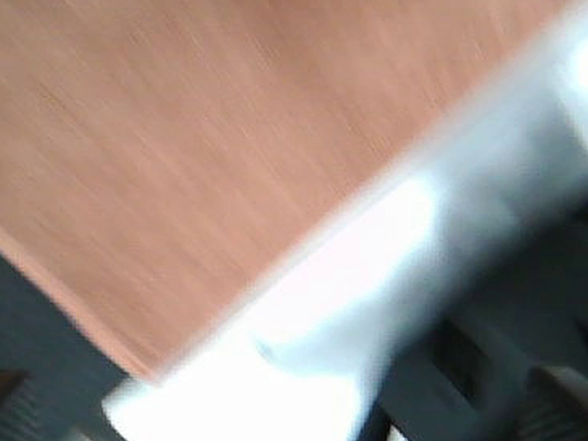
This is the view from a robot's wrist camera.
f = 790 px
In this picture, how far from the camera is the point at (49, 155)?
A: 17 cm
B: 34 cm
A
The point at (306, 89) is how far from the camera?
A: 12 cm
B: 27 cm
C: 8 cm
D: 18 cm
D
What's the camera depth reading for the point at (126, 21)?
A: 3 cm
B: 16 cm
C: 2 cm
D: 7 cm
B
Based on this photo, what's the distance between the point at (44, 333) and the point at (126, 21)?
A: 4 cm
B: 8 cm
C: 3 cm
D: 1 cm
B
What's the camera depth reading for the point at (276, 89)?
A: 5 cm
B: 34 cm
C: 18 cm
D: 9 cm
C
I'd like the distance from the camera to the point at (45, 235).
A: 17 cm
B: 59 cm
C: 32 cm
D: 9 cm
A
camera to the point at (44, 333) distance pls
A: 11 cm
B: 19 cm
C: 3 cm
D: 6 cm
B
